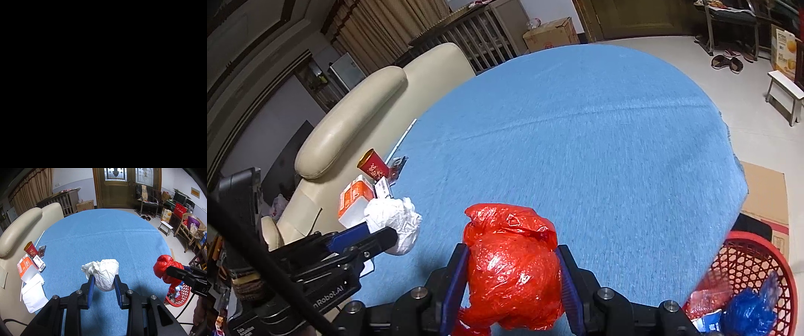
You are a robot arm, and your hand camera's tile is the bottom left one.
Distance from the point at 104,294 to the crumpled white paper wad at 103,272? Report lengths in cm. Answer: about 14 cm
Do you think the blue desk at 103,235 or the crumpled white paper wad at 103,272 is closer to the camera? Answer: the crumpled white paper wad
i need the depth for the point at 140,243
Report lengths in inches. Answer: about 13 in
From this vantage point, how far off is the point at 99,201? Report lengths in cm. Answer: about 207 cm
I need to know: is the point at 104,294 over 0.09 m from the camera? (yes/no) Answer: yes
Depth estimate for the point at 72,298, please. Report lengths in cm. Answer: about 7 cm
